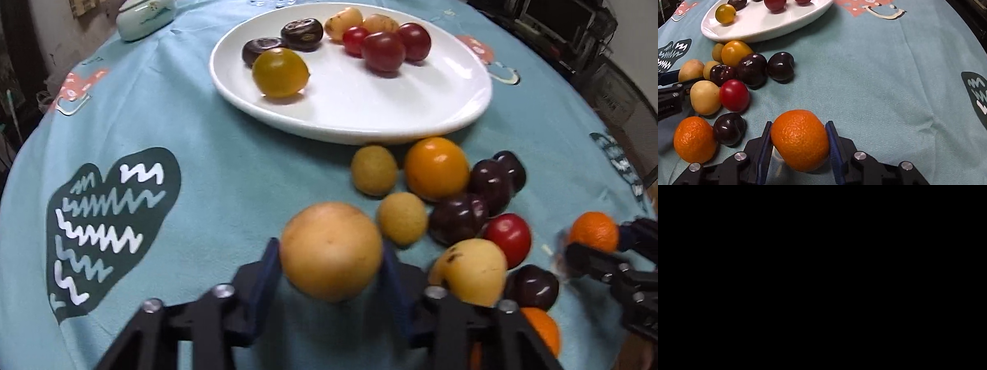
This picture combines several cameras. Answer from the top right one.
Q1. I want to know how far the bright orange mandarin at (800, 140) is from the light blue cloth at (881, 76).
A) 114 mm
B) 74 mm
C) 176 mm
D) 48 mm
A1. A

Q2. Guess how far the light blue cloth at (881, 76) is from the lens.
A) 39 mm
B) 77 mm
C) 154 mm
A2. C

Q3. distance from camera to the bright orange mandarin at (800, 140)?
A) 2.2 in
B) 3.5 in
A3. B

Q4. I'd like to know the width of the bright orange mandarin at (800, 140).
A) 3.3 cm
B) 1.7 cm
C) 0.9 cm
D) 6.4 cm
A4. A

